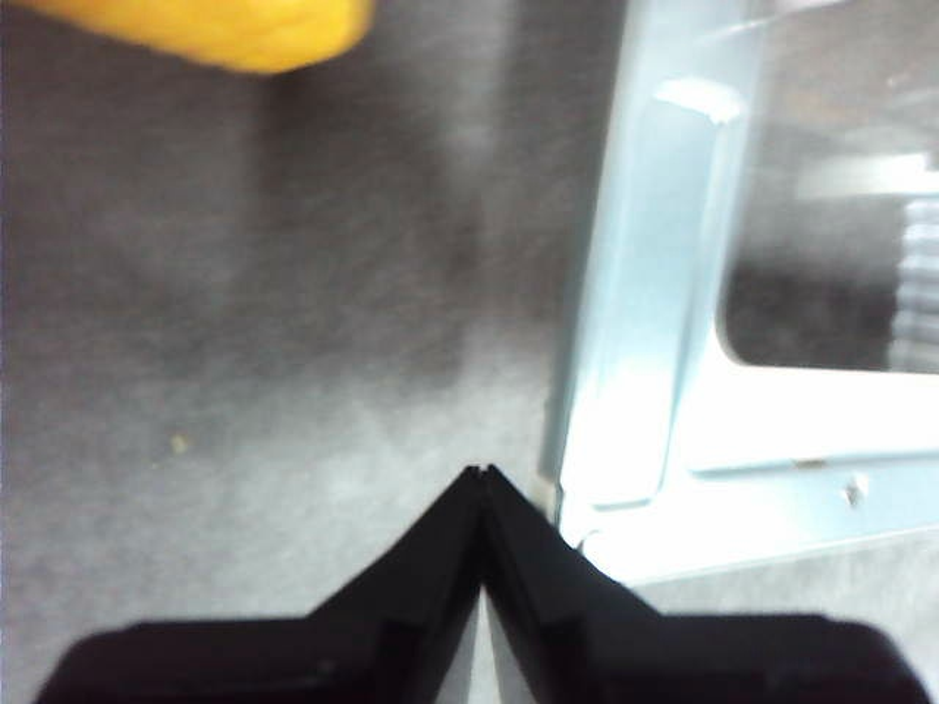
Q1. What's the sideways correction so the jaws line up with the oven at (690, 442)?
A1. right 0.04 metres

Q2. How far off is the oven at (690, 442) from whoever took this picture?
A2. 0.14 metres

